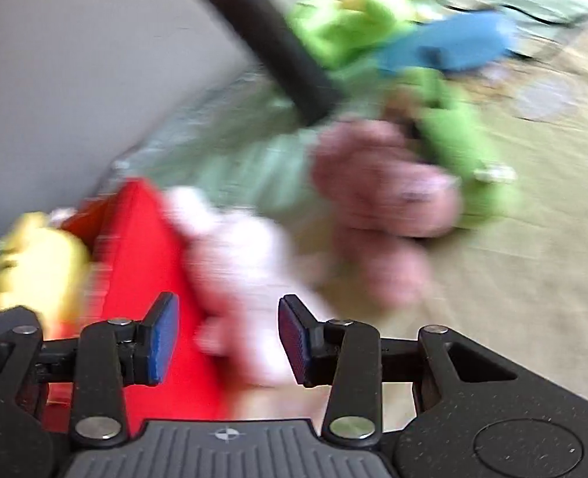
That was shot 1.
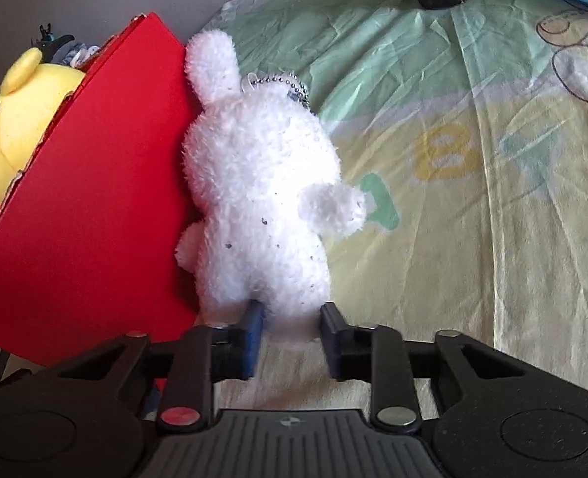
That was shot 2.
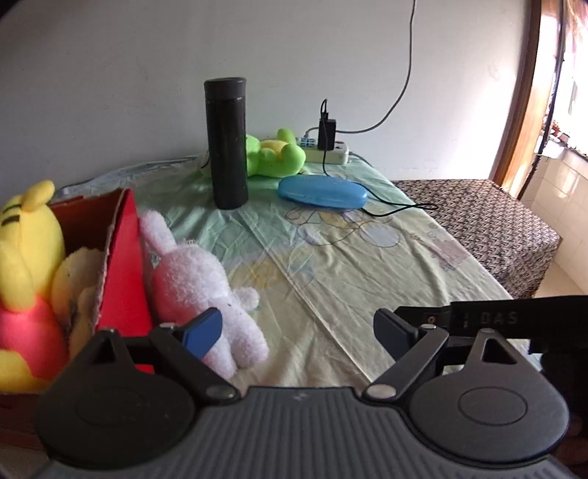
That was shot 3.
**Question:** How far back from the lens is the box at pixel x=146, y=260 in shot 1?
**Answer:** 285 mm.

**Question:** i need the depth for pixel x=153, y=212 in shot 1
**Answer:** 314 mm.

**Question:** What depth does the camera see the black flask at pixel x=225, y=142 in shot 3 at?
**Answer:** 356 mm.

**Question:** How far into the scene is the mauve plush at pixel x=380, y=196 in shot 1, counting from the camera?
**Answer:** 243 mm.

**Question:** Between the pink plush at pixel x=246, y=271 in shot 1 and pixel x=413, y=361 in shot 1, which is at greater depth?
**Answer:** The pink plush at pixel x=246, y=271 in shot 1.

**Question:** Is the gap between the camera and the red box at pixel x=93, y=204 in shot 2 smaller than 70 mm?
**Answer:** No.

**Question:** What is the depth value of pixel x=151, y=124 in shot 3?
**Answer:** 499 mm.

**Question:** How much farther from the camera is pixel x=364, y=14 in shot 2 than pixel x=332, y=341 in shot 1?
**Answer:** 180 mm.

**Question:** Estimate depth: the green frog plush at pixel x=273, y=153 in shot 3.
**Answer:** 462 mm.

